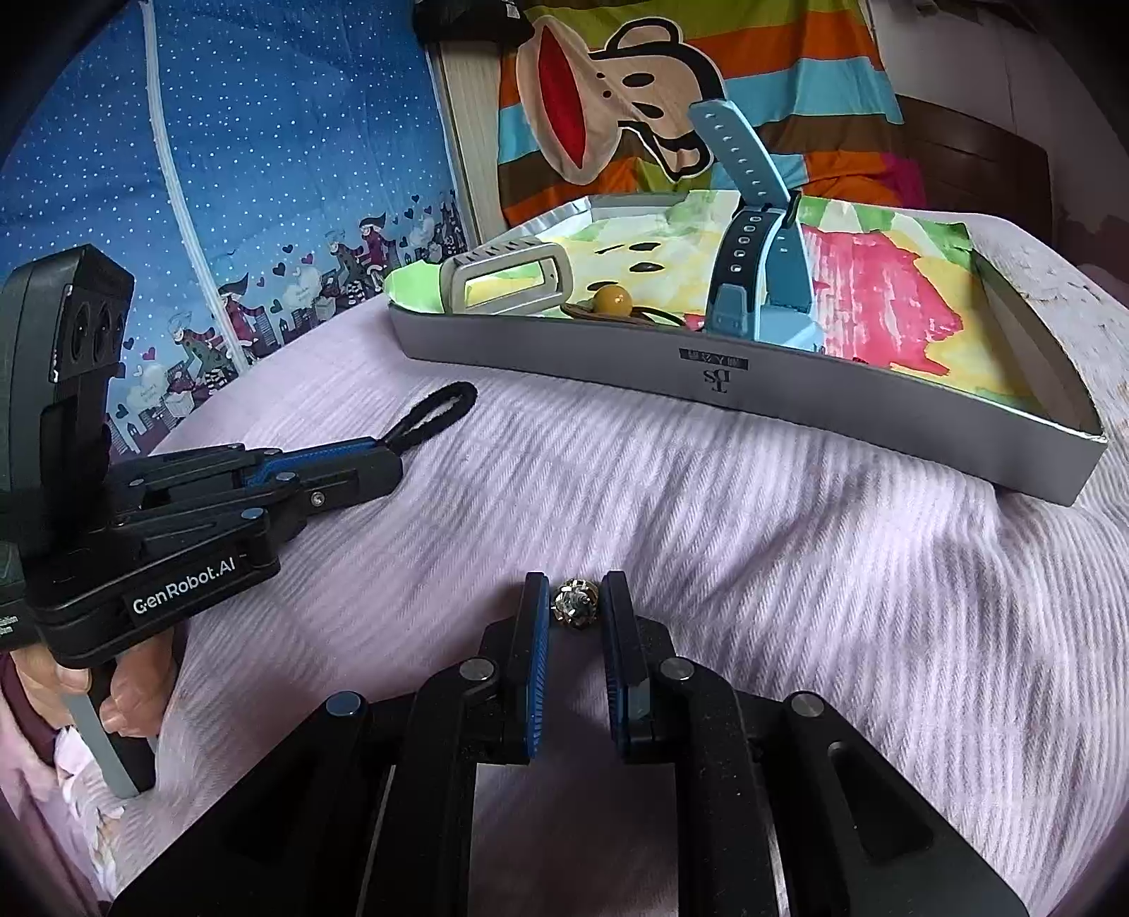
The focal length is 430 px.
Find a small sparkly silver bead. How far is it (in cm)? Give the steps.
Position in the image: (578, 599)
Opposite edges: (568, 626), (584, 579)
Apparent size = sqrt((584 - 568)^2 + (626 - 579)^2) = 50 px
True size: about 1.3 cm
Depth = focal length * true size / apparent size = 430 * 1.3 / 50 = 11.2 cm
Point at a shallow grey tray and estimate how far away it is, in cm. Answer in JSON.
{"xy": [923, 418], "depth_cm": 10.1}
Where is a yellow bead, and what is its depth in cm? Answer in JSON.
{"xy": [613, 300], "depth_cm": 18.1}
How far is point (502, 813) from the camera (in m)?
0.072
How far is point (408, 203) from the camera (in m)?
0.861
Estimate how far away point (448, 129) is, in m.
0.919
